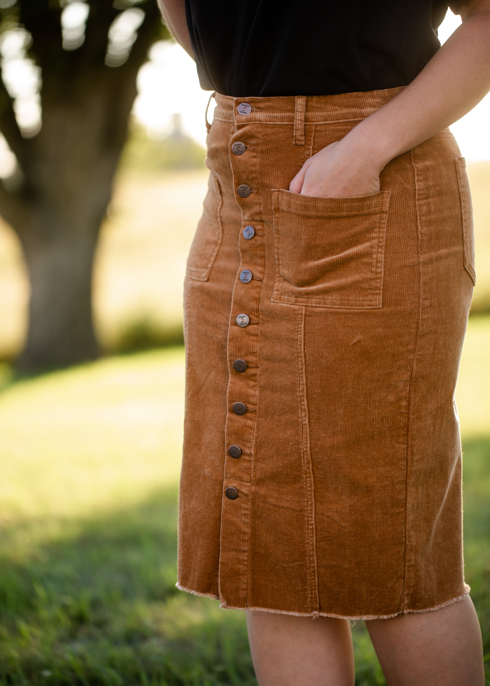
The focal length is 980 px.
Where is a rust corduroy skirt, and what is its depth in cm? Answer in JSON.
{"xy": [322, 373], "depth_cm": 114.9}
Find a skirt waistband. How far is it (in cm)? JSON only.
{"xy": [302, 106], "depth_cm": 115.6}
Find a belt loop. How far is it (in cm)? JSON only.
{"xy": [299, 121], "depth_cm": 115.8}
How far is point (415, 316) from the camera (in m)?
1.139
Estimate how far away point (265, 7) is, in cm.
115.7
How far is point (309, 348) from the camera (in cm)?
114.7
